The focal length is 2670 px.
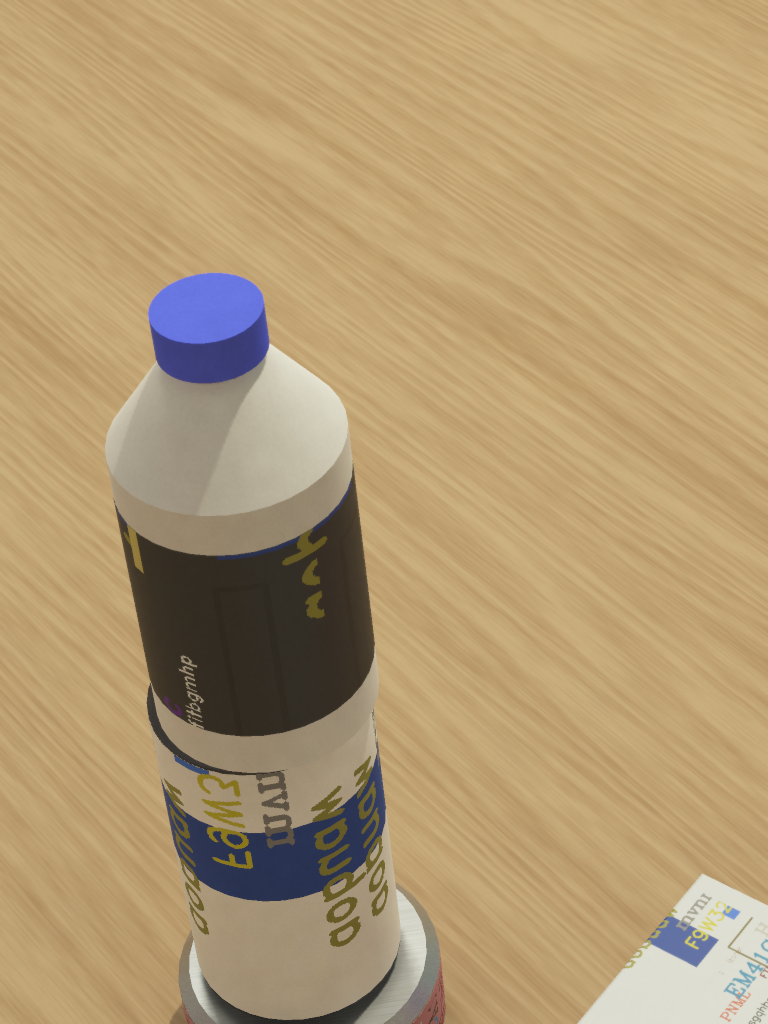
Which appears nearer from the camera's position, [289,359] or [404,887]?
[289,359]

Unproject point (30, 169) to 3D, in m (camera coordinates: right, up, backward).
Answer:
(-0.170, 0.164, -1.280)

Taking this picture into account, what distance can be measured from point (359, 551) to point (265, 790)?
0.263 feet

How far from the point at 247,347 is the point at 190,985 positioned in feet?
0.858

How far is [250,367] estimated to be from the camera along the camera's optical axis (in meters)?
0.686

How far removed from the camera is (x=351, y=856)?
2.618 feet

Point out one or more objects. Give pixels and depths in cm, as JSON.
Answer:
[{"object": "bottle", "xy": [242, 537], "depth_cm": 69.6}]

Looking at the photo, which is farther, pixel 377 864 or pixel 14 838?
pixel 14 838

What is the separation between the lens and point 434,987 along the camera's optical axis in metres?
0.852

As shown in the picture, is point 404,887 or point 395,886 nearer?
point 395,886

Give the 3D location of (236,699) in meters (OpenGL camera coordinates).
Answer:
(-0.041, -0.052, -0.735)

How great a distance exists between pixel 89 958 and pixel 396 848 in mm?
113

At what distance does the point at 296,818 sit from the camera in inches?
30.51

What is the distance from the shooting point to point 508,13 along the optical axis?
4.431ft

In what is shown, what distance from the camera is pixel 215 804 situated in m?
0.773

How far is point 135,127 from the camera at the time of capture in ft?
4.266

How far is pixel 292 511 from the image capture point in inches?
27.41

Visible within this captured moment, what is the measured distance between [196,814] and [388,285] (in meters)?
0.450
